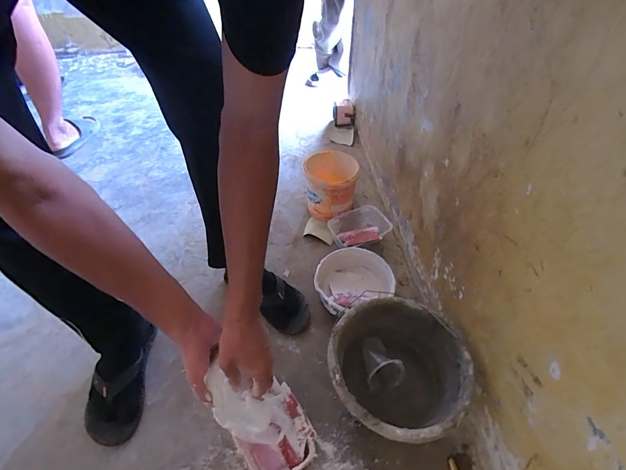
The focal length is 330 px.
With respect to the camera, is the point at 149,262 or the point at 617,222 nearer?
the point at 617,222

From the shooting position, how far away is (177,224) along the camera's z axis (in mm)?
1035

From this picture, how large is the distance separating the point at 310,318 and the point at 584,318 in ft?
1.820

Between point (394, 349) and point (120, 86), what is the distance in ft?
6.174

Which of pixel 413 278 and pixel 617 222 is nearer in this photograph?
pixel 617 222

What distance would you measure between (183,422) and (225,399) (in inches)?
9.90

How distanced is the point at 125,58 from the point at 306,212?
1.744 meters

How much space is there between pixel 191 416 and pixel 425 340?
1.649 feet

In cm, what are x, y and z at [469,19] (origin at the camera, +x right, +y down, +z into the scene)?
(25.9, -35.5, 54.3)

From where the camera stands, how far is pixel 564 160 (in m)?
0.382

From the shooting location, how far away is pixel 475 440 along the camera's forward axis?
0.635 m

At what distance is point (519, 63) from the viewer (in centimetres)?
44.3

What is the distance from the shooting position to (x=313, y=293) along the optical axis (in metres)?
0.860

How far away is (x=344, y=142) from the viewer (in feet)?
4.503

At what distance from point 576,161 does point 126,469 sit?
865 millimetres

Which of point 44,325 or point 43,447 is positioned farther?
point 44,325

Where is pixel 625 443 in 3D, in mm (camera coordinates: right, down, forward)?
(331, 221, 349)

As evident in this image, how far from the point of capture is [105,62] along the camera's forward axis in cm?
198.9

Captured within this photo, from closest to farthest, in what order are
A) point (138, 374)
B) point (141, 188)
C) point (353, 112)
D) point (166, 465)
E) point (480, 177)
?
point (480, 177), point (166, 465), point (138, 374), point (141, 188), point (353, 112)

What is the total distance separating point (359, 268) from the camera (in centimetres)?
89.5

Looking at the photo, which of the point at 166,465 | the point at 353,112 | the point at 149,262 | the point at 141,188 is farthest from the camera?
the point at 353,112

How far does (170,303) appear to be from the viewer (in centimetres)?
44.4

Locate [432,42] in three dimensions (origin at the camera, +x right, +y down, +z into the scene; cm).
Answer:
(24.2, -38.7, 66.3)
